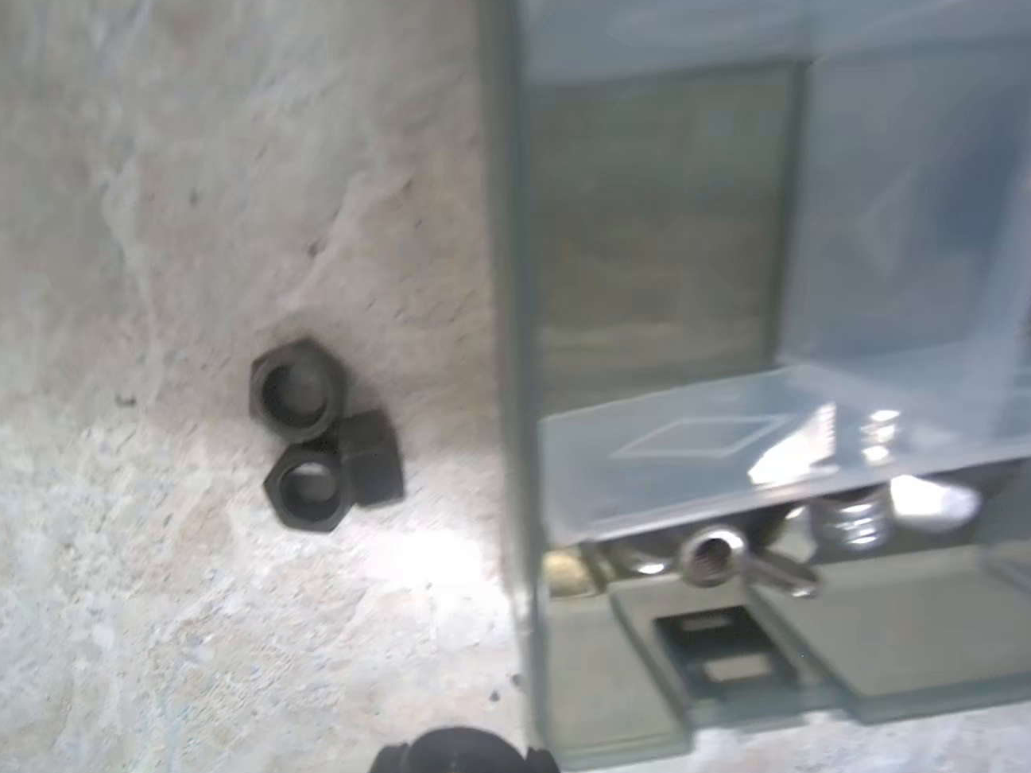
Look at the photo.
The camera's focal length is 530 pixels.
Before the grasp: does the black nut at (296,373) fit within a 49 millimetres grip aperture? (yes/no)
yes
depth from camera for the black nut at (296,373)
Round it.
Around 13 centimetres.
